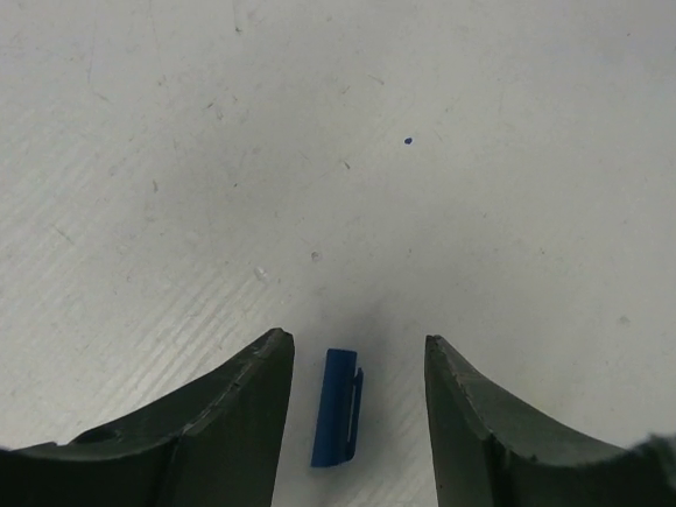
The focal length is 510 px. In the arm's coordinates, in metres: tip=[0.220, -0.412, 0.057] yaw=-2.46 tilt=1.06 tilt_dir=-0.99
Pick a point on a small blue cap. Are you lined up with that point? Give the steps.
Small blue cap: at (336, 409)
Where the gripper would land if lowered vertically: (340, 348)
Error right in the image ≈ -0.001 m
Error up in the image ≈ -0.022 m
Image right, in the arm's axes = (cos(yaw), sin(yaw)) = (cos(-2.46), sin(-2.46)) = (-0.777, -0.630)
Image up, in the arm's axes = (-sin(yaw), cos(yaw)) = (0.630, -0.777)
Move = error right × image right + error up × image up = -0.001 × (-0.777, -0.630) + (-0.022) × (0.630, -0.777) = (-0.013, 0.018) m
Target = tip + move = (0.220, -0.412) + (-0.013, 0.018) = (0.207, -0.394) m
Length of the move = √((-0.013)² + 0.018²) = 0.022 m
Lined up (within 0.02 m)? 0.022 ≥ 0.02, so no
